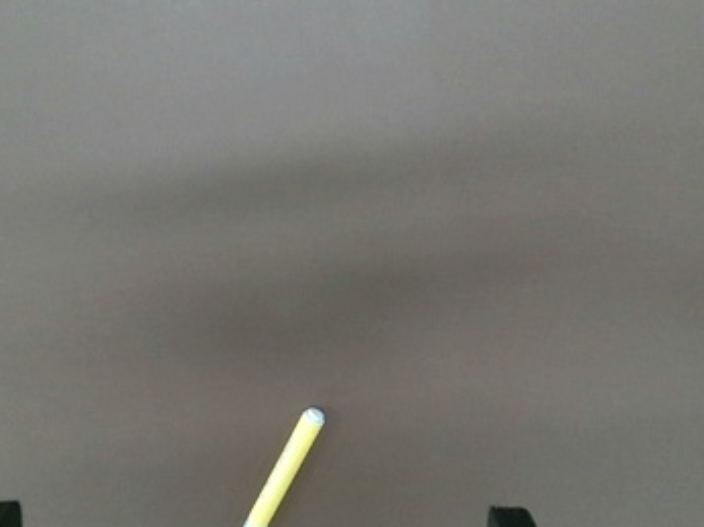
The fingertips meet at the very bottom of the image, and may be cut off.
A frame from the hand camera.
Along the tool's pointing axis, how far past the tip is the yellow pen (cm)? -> 37.8
